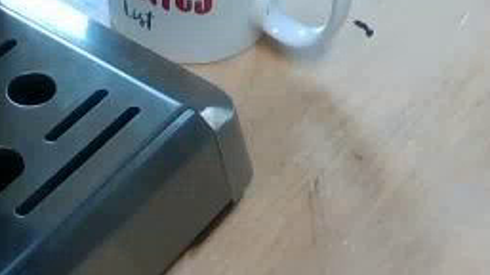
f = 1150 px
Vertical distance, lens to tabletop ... 14.5 inches
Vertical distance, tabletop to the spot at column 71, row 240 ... 2.2 inches
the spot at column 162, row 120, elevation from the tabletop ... 2.3 inches
